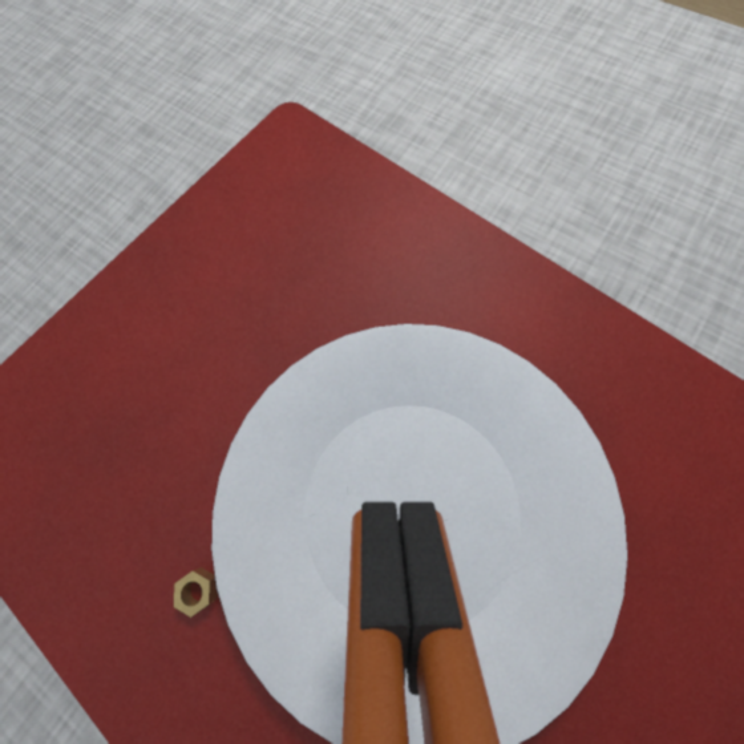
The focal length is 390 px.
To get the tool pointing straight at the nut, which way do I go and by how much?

Left by 9.2 centimeters and down by 7.6 centimeters

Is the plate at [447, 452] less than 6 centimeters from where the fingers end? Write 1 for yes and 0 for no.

0

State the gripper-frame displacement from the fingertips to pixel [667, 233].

Right by 15.9 centimeters, up by 7.5 centimeters and forward by 13.8 centimeters

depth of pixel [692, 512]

17.5 centimeters

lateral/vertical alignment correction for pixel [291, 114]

Left by 5.7 centimeters and up by 14.6 centimeters

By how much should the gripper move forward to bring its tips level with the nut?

4.1 centimeters

